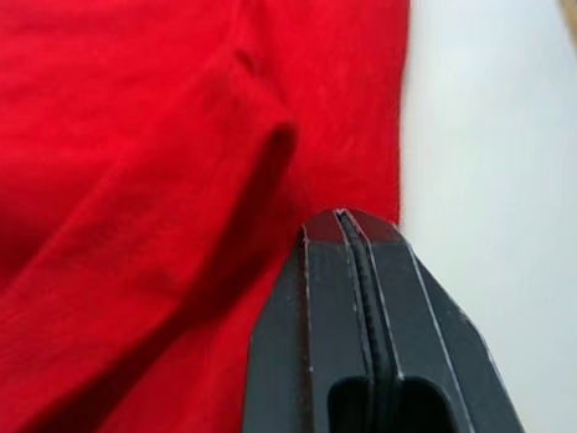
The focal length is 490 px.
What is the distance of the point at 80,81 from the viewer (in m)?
0.147

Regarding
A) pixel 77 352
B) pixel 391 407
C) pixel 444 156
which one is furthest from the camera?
pixel 444 156

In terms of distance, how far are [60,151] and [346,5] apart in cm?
9.3

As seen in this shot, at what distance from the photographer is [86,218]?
99 millimetres

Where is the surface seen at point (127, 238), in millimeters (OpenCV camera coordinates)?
(-32, 4, 96)

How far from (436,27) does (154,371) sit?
5.19 inches

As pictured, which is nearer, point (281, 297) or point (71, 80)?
point (281, 297)

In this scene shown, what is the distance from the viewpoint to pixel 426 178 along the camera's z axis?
0.390 ft

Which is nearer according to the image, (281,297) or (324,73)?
(281,297)

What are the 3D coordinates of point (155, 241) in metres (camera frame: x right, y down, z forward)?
(-0.026, 0.005, 0.094)

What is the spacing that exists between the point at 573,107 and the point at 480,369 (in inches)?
4.26

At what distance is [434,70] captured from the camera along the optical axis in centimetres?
14.2

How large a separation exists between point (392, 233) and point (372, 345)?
2.0 cm

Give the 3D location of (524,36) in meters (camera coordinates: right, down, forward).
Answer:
(0.077, -0.059, 0.155)

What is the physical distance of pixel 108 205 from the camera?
10.1 centimetres

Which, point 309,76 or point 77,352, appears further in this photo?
point 309,76

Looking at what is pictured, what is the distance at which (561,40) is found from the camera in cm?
15.4

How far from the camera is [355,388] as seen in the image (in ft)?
0.190

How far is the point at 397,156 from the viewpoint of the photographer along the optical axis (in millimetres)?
117

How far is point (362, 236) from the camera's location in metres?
0.076

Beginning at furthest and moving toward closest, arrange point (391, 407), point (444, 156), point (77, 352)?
point (444, 156) → point (77, 352) → point (391, 407)

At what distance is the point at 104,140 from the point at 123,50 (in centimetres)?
4.2

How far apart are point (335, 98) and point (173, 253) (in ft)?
0.185
